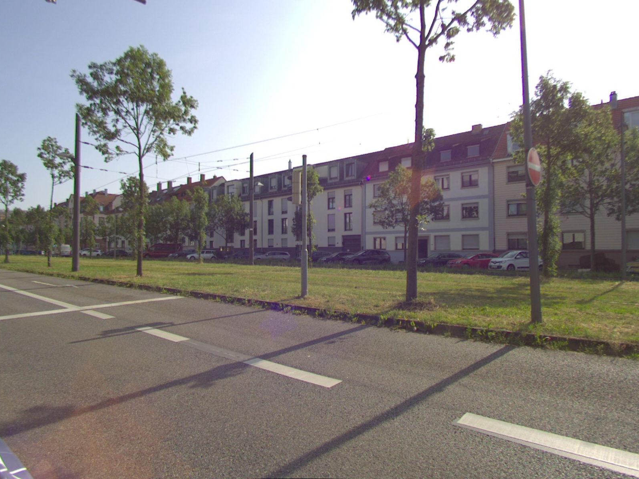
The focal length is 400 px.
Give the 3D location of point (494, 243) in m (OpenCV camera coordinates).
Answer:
(16.27, 0.37, 37.92)

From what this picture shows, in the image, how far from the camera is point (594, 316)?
7.02m

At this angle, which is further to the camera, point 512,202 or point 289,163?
point 289,163

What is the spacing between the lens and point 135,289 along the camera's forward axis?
13470 mm

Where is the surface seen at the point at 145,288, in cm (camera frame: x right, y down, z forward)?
(-595, 162, 1336)

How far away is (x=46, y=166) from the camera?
24.1 m

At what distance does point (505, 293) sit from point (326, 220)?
40.2 meters

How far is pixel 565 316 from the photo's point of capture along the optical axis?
6.85 m

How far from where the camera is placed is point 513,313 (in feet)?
24.6

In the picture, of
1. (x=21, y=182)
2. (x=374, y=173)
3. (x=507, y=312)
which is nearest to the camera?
(x=507, y=312)

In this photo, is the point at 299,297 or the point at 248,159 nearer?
the point at 299,297

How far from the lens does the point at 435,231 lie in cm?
4176

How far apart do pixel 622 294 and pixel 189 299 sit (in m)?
12.0

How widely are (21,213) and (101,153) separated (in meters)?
76.3

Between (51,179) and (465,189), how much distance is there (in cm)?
3485

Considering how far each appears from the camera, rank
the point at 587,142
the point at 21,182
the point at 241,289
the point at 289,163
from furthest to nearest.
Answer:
the point at 289,163 > the point at 21,182 > the point at 587,142 > the point at 241,289

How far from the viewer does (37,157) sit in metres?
24.4

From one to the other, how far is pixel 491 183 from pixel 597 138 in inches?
865

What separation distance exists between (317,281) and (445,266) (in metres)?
16.4

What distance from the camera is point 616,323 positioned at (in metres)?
6.45

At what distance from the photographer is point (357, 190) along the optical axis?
159ft

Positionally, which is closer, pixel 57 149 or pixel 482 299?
pixel 482 299

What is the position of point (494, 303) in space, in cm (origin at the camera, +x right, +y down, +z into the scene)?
(379, 135, 883)
